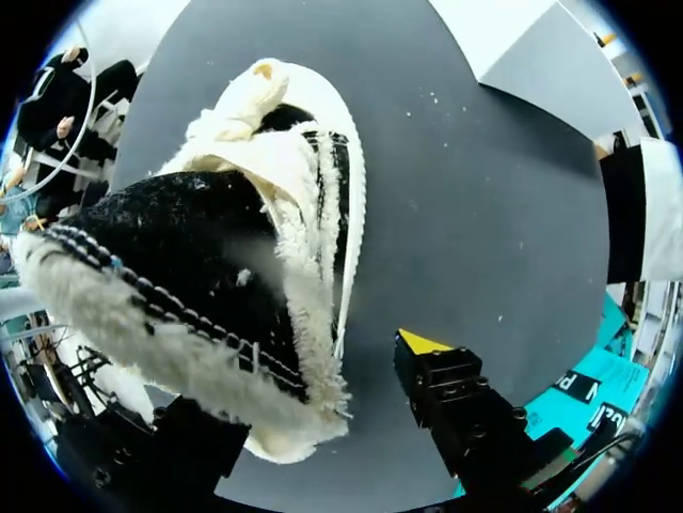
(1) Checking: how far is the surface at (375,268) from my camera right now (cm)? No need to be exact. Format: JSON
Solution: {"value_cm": 15}
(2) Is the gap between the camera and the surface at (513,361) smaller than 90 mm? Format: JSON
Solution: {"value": false}
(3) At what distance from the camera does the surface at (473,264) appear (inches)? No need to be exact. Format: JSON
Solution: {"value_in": 6}
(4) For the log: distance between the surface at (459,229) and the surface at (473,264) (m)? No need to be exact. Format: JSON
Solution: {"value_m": 0.03}
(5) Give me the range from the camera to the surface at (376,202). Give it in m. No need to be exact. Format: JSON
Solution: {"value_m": 0.15}
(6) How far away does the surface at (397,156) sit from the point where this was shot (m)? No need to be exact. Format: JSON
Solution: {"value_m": 0.14}
